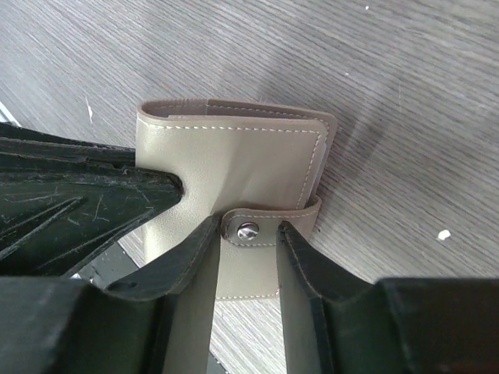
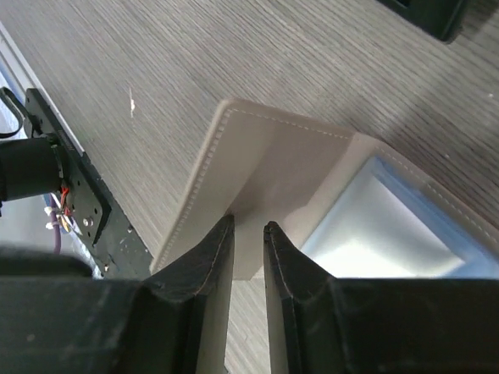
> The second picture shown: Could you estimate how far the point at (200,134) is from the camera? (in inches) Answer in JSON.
{"result_in": 8.8}
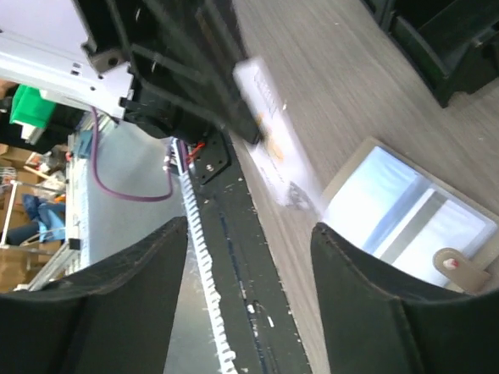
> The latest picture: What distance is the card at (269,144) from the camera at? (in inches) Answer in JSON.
{"result_in": 6.3}
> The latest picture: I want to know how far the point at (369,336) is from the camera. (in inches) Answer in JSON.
{"result_in": 2.8}
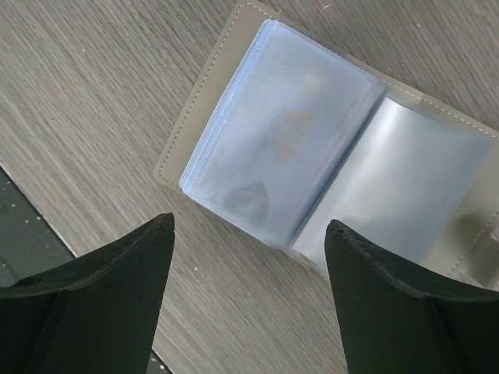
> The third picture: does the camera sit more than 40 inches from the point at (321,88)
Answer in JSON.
{"result": false}
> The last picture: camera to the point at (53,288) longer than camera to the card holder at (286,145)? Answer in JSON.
{"result": false}
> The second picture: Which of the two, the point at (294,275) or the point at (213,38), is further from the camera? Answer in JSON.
{"result": "point at (213,38)"}
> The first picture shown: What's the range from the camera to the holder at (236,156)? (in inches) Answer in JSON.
{"result_in": 5.0}
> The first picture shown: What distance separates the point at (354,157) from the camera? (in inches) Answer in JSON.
{"result_in": 5.8}
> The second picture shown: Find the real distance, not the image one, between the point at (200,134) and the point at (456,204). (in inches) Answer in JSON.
{"result_in": 6.1}
